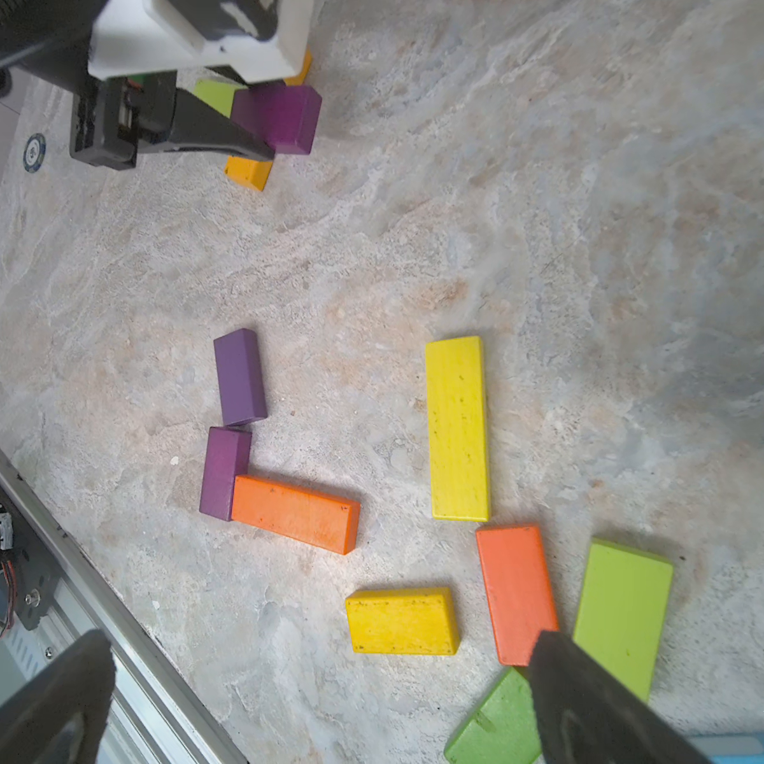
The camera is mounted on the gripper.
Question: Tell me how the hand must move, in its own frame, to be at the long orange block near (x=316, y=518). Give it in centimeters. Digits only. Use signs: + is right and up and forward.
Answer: [-0.5, -9.2, +14.8]

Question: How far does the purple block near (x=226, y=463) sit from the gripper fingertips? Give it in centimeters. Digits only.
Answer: 22.3

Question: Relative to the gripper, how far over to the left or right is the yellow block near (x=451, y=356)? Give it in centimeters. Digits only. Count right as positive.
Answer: +6.9

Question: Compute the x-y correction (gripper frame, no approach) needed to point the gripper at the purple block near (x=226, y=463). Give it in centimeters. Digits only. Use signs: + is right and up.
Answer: [-7.0, -8.4]

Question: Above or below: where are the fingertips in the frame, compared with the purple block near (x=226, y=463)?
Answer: below

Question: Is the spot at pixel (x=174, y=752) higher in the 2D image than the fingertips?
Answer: no

